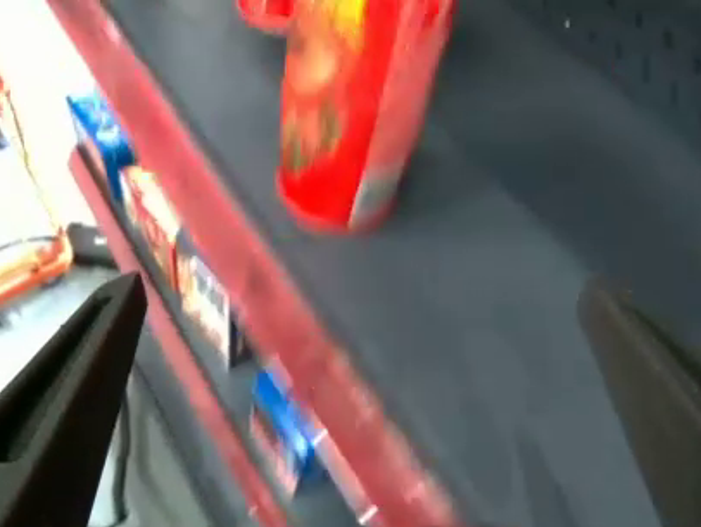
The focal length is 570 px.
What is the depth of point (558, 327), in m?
0.289
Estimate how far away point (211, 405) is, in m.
0.679
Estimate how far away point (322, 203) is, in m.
0.287
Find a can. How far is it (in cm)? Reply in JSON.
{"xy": [365, 45], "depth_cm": 22.1}
